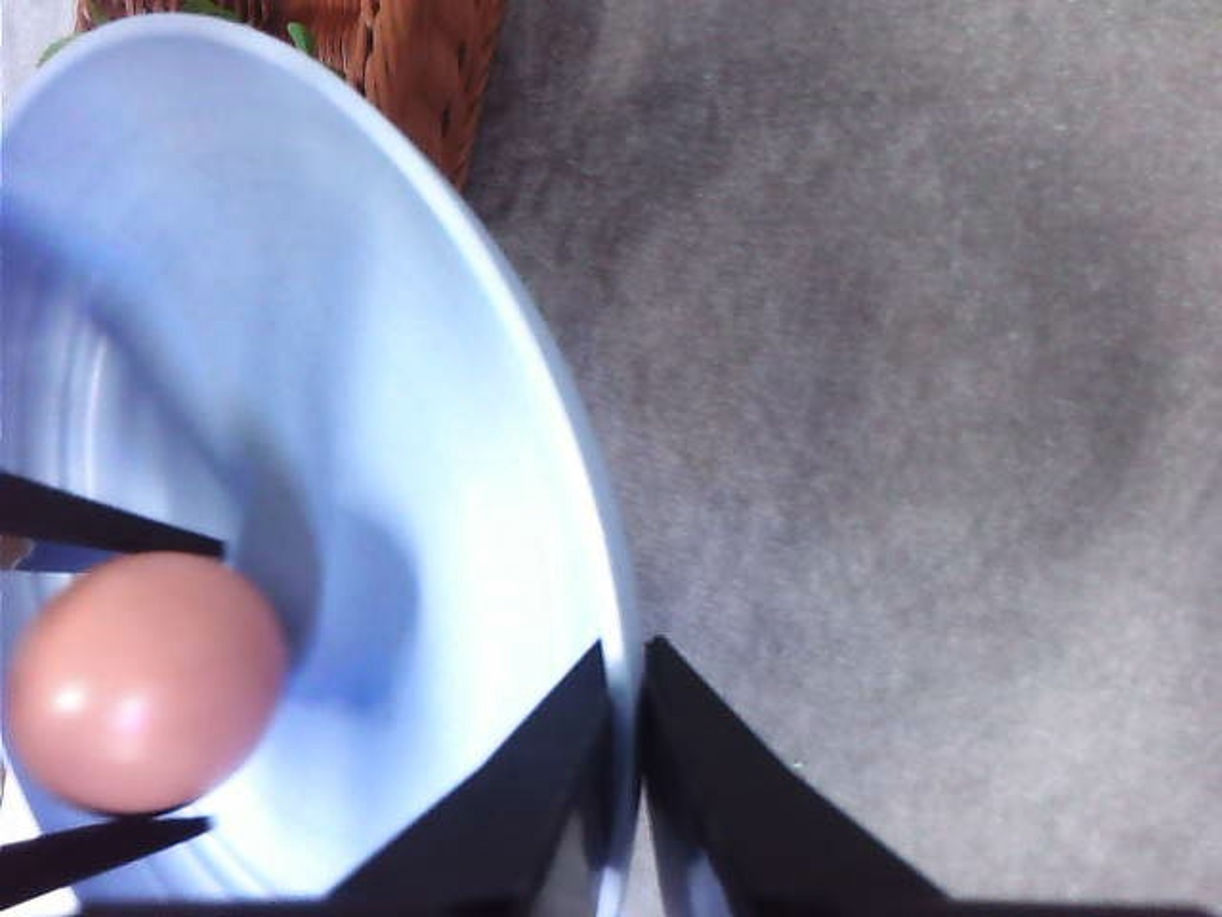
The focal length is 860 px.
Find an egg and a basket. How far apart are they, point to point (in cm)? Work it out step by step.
Egg: pixel (146, 677), depth ≈ 15.3 cm
Basket: pixel (413, 56), depth ≈ 23.0 cm
Offset across the image ≈ 14.8 cm
Depth offset = 23.0 − 15.3 = 7.7 cm
Total distance = √(offset across the image² + depth offset²) = √(14.8² + 7.7²) = 16.7 cm
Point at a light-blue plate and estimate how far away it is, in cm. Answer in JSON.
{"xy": [273, 348], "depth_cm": 17.6}
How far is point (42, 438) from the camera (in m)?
0.20
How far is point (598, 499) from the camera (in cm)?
10.2
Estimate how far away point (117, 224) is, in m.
0.17
